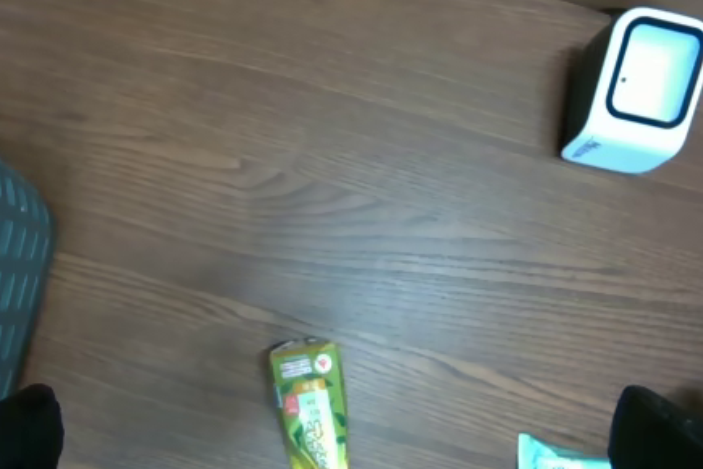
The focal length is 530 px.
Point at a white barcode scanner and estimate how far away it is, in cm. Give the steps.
Pixel: (639, 76)
Edges: (610, 168), (659, 10)
Apparent span = sqrt((659 - 610)^2 + (168 - 10)^2) = 165 px
Physical span: about 13.6 cm
Depth = focal length * physical span / apparent span = 530 * 13.6 / 165 = 43.7 cm
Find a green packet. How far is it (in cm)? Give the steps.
Pixel: (304, 358)
Edges: (285, 434), (345, 424)
Apparent span = sqrt((345 - 285)^2 + (434 - 424)^2) = 61 px
Physical span: about 4.8 cm
Depth = focal length * physical span / apparent span = 530 * 4.8 / 61 = 41.7 cm
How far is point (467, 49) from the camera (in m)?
0.513
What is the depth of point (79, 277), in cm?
45.1
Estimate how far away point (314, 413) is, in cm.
40.5
